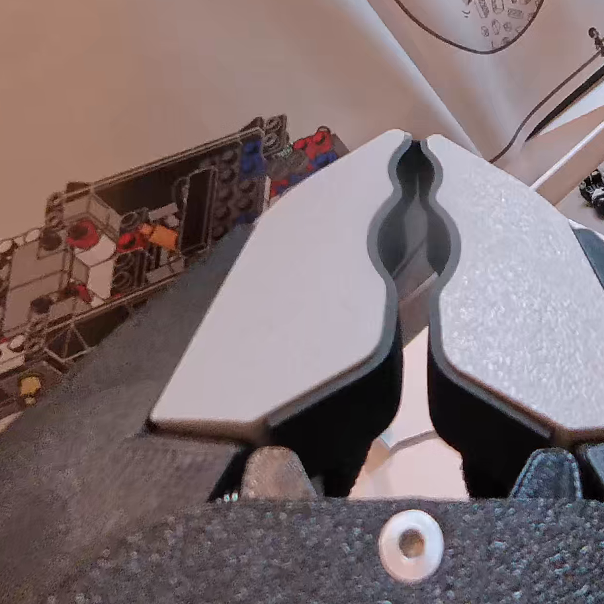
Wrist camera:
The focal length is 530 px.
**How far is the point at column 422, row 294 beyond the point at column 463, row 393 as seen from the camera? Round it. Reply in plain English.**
Roughly 7 cm farther from the camera.

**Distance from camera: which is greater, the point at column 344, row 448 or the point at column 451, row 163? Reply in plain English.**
Looks like the point at column 451, row 163.

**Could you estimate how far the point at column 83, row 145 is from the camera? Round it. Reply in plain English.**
Approximately 12 cm.

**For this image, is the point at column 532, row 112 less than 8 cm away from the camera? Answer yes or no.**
No

